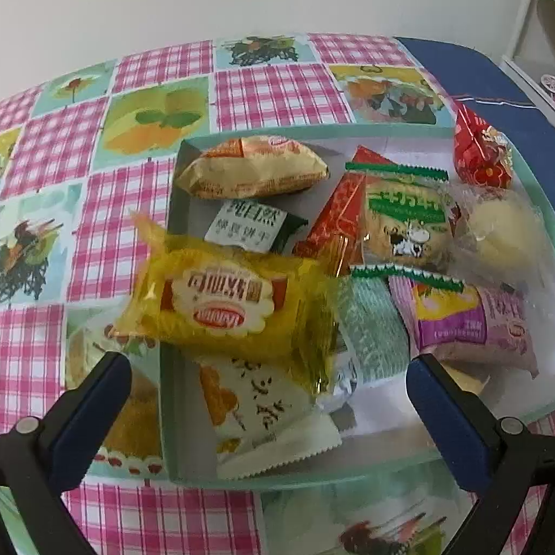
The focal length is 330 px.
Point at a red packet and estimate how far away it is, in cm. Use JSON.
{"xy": [482, 158], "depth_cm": 20.1}
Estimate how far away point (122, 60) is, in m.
0.355
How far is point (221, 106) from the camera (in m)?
0.296
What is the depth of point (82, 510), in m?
0.138
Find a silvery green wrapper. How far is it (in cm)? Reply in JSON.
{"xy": [246, 224], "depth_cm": 20.1}
